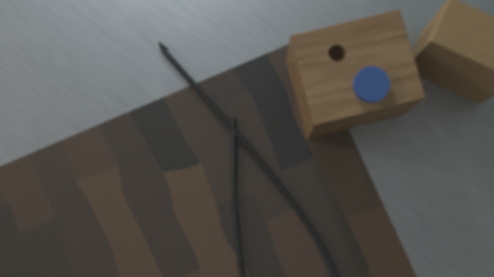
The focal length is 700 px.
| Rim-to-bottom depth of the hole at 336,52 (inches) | 0.7 inches |
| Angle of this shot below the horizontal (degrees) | 82° |
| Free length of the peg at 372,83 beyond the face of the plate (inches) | 0.3 inches |
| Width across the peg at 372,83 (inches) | 1.0 inches |
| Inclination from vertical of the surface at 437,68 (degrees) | 0° |
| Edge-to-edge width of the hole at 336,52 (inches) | 0.5 inches |
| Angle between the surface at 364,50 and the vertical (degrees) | 90° |
